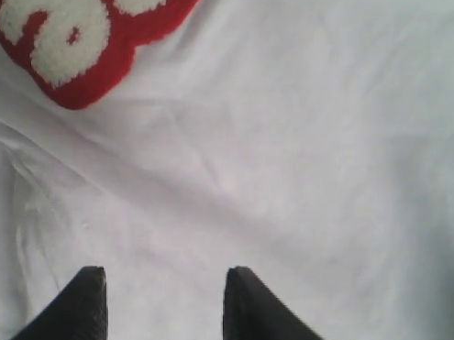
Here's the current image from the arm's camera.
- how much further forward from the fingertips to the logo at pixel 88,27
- About 9.2 centimetres.
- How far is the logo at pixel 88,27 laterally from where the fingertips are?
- From here, 2.9 centimetres to the left.
